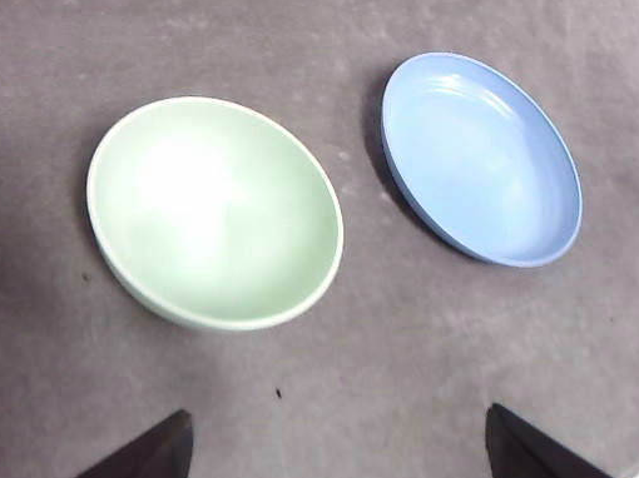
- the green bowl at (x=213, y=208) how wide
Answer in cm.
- About 13.8 cm.
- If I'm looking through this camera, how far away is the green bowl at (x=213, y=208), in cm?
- 35.0 cm, roughly.
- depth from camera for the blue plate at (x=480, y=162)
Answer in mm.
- It's about 493 mm away.
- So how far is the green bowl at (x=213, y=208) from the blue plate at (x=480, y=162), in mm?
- About 253 mm, straight-line.
